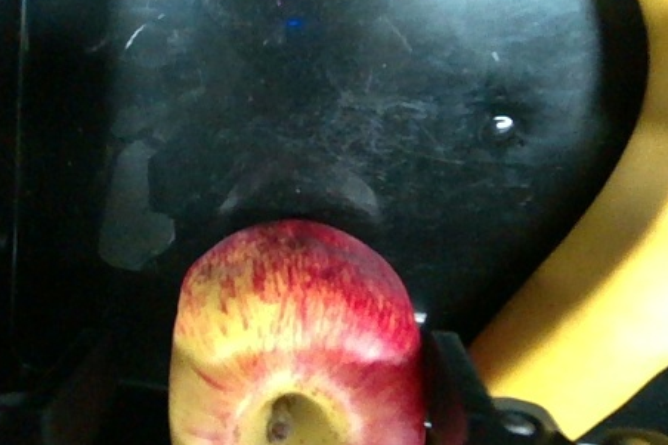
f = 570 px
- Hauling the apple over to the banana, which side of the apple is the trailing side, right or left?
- left
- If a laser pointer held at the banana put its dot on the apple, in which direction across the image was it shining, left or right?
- left
